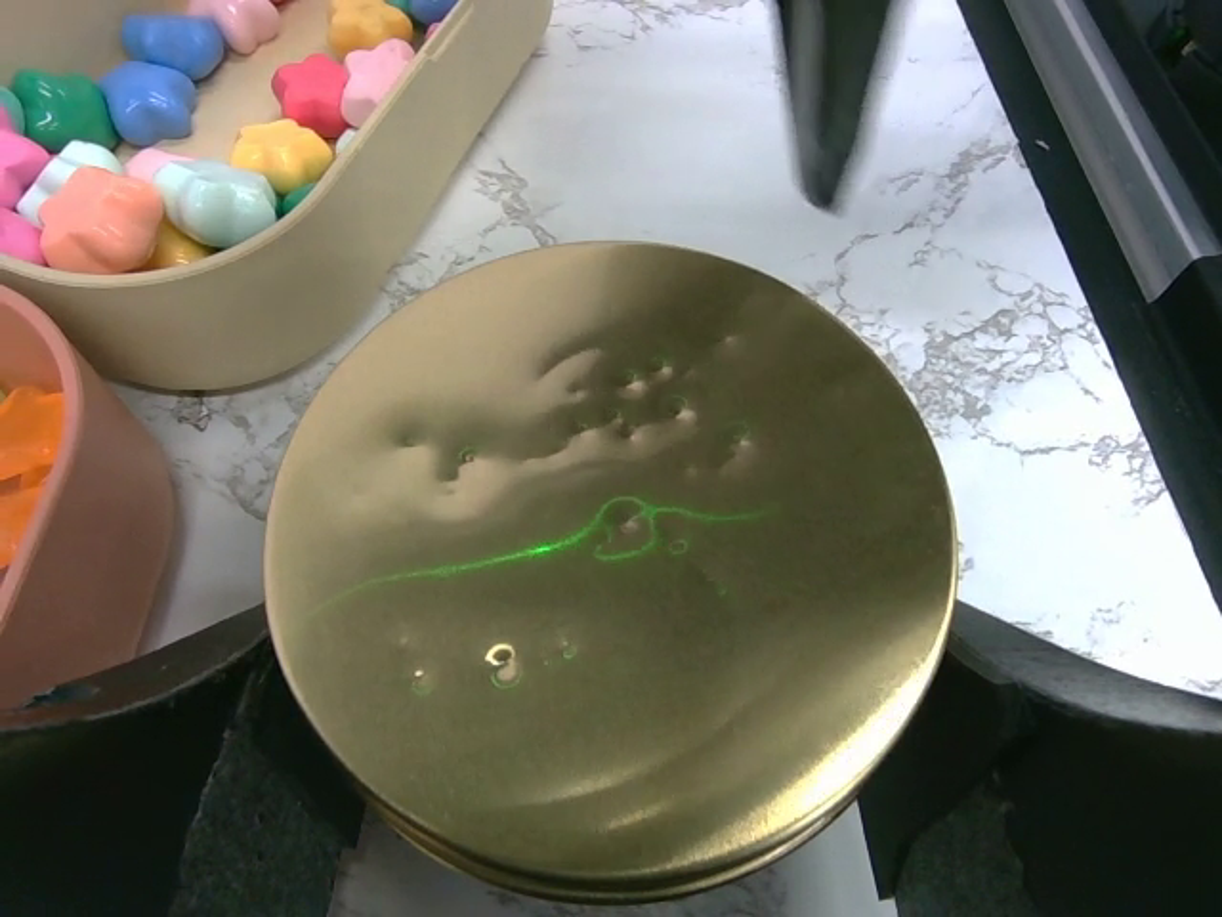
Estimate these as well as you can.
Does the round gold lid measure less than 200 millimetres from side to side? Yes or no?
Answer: yes
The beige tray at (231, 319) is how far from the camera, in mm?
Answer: 145
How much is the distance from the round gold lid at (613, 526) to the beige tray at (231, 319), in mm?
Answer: 102
